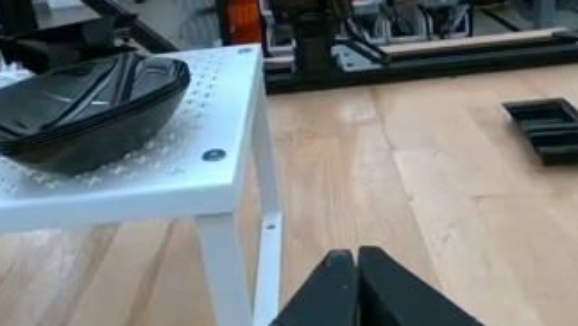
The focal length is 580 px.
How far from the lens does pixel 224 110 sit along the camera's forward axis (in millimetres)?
288

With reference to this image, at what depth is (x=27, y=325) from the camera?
14.44 inches

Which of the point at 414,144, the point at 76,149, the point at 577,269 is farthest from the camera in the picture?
the point at 414,144

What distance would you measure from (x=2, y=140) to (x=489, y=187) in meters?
0.371

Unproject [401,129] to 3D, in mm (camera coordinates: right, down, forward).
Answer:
(115, -34, 592)

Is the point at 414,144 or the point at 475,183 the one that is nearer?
the point at 475,183

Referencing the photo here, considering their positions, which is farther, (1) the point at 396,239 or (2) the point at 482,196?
(2) the point at 482,196

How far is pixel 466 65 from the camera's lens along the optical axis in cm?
72.9

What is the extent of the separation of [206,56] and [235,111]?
122 mm

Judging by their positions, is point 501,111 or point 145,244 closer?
point 145,244

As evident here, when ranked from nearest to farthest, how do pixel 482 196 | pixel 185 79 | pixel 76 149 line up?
pixel 76 149
pixel 185 79
pixel 482 196

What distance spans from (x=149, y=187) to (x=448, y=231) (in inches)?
10.27

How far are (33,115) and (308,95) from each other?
0.531 m

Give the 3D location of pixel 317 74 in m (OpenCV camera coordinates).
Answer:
(0.036, -0.113, 0.740)

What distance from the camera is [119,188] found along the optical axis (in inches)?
8.54

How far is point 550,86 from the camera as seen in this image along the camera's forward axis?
65.7 cm

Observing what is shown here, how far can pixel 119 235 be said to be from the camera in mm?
459

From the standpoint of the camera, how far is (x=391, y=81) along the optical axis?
73.7 centimetres

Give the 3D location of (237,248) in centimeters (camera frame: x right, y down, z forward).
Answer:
(-2.1, 3.4, 23.1)

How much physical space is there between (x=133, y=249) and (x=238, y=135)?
0.218 meters

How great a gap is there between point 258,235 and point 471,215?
0.522 ft

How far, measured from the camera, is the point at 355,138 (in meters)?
0.586

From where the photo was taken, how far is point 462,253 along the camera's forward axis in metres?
0.386
